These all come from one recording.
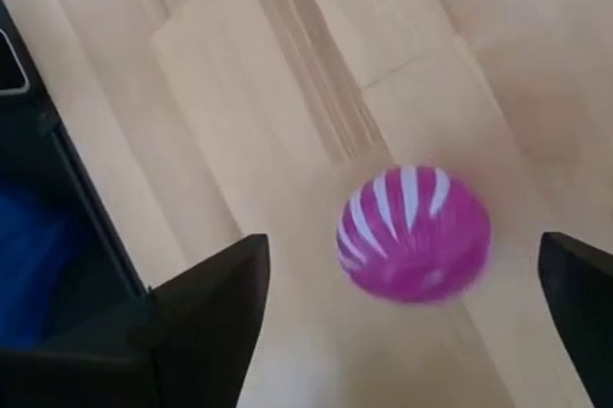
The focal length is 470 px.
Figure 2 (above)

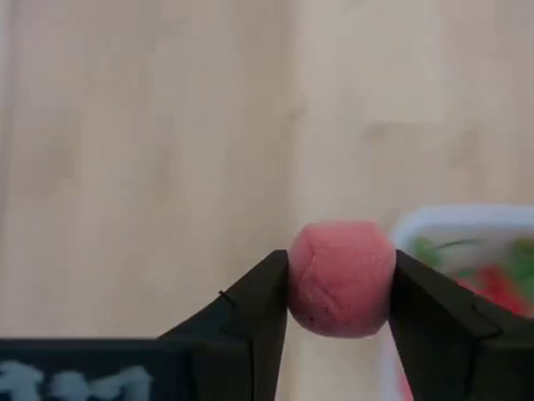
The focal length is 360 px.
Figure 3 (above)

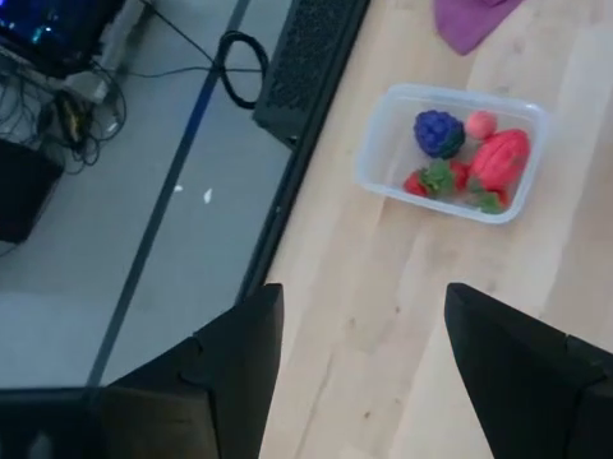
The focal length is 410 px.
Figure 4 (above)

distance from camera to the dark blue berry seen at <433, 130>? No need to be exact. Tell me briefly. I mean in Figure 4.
The camera is separated from the dark blue berry seen at <433, 130> by 420 millimeters.
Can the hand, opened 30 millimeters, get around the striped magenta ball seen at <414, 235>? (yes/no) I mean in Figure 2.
No.
